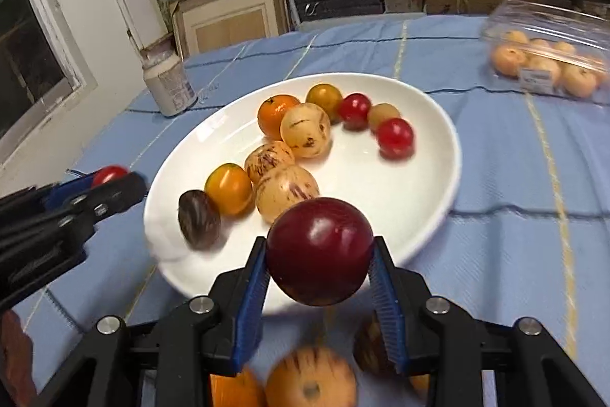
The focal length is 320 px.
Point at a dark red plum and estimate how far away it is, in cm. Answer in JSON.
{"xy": [321, 251], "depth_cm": 10.1}
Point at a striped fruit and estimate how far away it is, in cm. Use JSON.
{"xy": [310, 392], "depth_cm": 11.9}
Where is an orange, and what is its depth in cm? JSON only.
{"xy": [236, 400], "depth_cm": 11.7}
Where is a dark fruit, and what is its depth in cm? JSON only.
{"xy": [197, 223], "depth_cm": 20.7}
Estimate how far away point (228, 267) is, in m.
0.209
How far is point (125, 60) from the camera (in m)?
1.238
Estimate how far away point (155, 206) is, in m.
0.241
